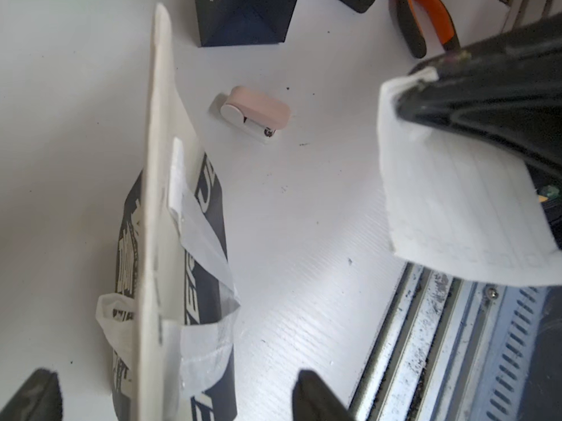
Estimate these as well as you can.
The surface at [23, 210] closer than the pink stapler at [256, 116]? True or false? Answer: true
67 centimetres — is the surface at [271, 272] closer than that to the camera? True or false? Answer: true
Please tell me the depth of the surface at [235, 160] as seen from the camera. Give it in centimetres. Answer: around 39 centimetres
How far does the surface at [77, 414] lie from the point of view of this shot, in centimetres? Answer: around 28 centimetres
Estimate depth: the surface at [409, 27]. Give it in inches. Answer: around 20 inches
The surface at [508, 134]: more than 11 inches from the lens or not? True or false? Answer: false
